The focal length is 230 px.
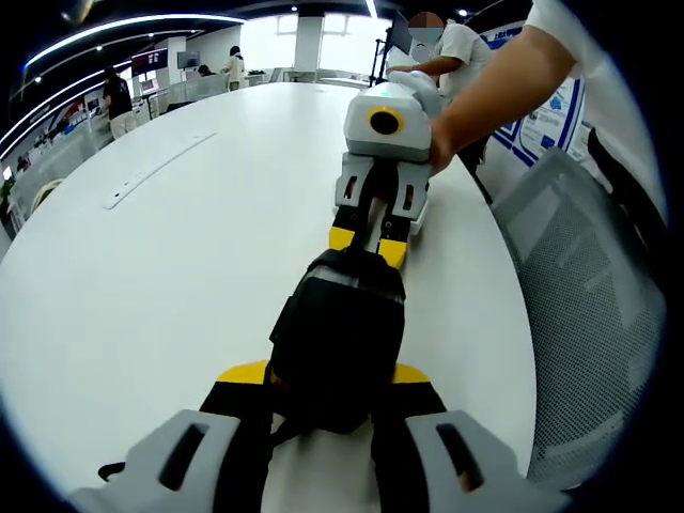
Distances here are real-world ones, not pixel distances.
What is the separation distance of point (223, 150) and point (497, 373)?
489mm

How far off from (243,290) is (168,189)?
0.717 ft

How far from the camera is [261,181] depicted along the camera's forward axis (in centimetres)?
27.0

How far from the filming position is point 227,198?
240mm

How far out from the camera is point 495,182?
1619mm

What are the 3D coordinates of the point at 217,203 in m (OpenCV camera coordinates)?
(-0.133, -0.066, 0.231)

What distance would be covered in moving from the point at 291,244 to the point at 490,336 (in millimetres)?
203

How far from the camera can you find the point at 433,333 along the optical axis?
6.25 inches

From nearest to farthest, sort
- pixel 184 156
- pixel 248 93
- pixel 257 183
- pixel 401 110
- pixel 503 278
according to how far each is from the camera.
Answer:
pixel 401 110
pixel 503 278
pixel 257 183
pixel 184 156
pixel 248 93

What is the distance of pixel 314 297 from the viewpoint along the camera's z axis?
0.078 metres

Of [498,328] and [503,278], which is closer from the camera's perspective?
[498,328]

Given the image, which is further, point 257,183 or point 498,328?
point 257,183

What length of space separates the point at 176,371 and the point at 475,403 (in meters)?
0.217

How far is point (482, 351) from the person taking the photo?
0.150m

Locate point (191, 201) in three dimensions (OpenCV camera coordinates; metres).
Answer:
(-0.173, -0.072, 0.231)

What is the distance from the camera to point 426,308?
17.4cm

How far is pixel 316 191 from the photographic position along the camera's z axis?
26.4 centimetres
